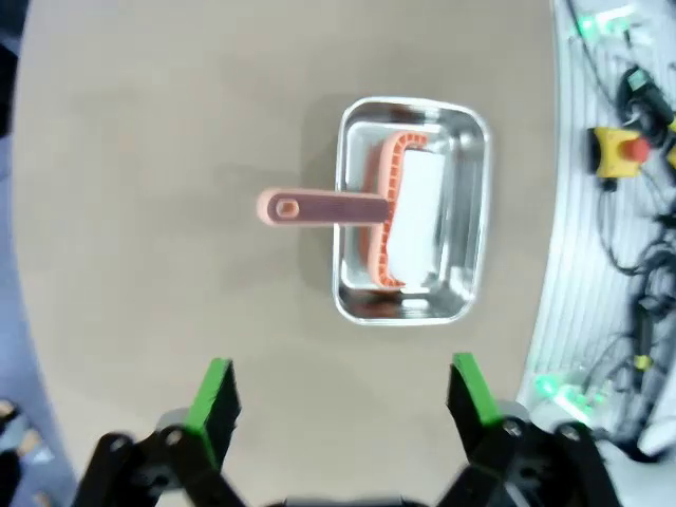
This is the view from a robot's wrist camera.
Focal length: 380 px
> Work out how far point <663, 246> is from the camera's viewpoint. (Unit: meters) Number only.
0.567
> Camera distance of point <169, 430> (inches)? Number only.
3.9
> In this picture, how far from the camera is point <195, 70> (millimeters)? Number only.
306
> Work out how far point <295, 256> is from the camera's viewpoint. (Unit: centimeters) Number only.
35.6
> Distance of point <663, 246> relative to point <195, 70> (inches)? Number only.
33.0
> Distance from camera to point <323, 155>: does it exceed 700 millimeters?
no
